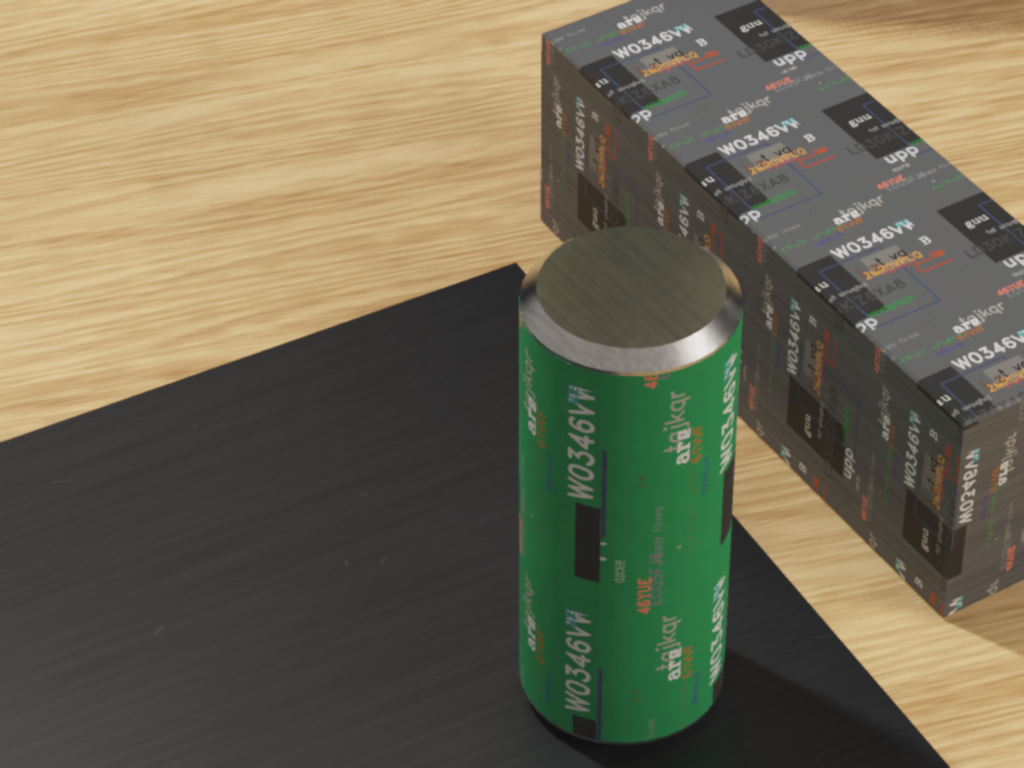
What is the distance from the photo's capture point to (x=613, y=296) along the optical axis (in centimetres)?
84.5

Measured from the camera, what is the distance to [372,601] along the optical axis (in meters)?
0.959

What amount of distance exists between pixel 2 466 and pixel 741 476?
0.674 feet

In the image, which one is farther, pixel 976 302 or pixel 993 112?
pixel 993 112

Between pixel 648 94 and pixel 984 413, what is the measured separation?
0.516 feet

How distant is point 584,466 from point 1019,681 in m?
0.154

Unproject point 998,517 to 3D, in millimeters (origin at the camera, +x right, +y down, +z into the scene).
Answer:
(127, 35, 940)

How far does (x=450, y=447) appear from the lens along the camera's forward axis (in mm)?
1004

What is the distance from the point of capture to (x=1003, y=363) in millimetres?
925

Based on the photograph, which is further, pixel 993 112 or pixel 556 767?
pixel 993 112

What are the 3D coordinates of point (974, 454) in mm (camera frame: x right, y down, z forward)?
(118, 18, 918)

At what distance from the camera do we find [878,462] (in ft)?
3.127

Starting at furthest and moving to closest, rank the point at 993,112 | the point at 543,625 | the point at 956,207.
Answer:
the point at 993,112
the point at 956,207
the point at 543,625

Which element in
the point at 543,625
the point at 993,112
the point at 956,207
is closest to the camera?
the point at 543,625

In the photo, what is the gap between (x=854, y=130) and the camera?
0.999 m

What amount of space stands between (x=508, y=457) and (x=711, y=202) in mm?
92

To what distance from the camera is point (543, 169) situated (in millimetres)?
1066

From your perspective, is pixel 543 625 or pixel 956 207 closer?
pixel 543 625

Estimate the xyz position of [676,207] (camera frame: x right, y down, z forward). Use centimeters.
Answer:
(4.6, -4.9, 100.1)

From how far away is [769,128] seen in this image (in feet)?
3.281

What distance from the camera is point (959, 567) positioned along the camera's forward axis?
3.096 feet

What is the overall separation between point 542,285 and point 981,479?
0.146 metres

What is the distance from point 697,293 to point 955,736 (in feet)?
0.501
